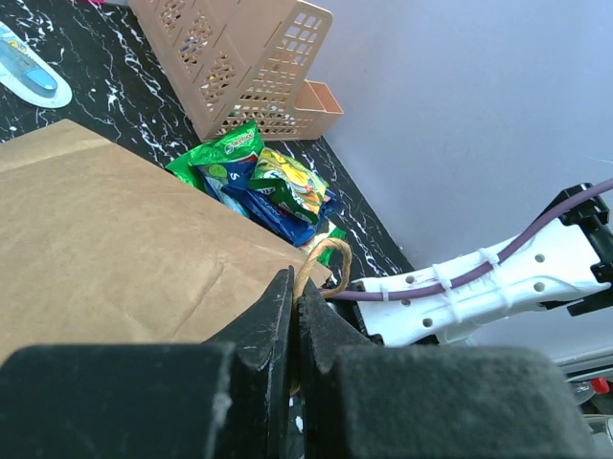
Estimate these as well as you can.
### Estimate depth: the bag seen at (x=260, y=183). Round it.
Approximately 55 cm

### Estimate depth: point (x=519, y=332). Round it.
Approximately 79 cm

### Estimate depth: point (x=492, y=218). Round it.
Approximately 75 cm

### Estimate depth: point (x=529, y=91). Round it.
Approximately 65 cm

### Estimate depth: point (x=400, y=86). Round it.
Approximately 78 cm

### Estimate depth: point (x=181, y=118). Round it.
Approximately 62 cm

